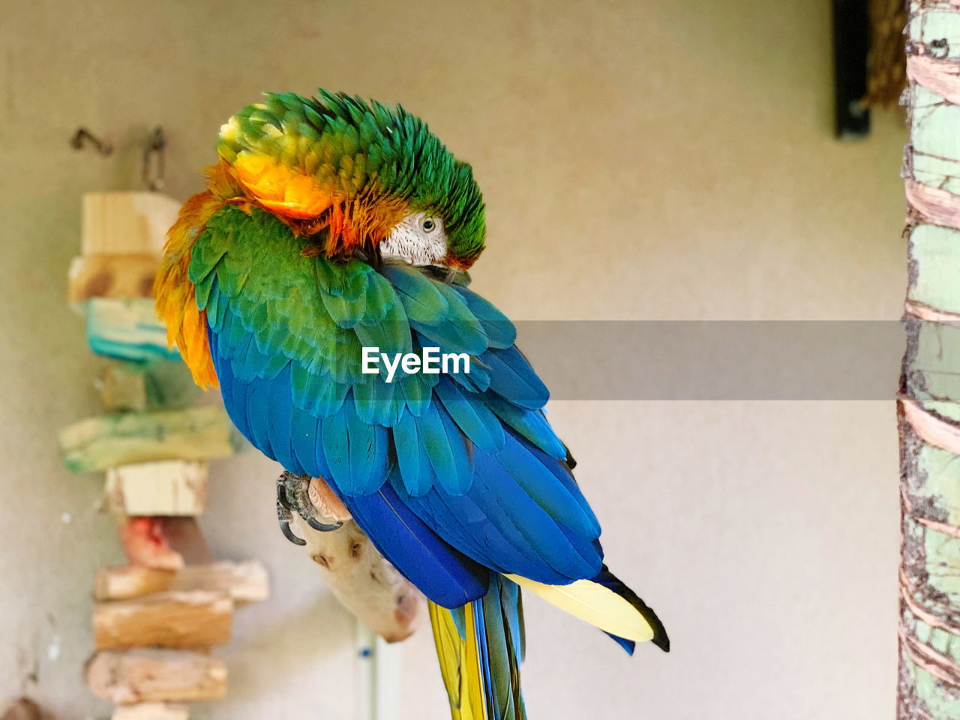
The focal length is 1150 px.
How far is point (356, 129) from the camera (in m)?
0.479
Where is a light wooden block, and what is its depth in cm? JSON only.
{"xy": [148, 438], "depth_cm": 79.6}
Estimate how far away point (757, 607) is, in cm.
101.8
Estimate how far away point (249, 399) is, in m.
0.494
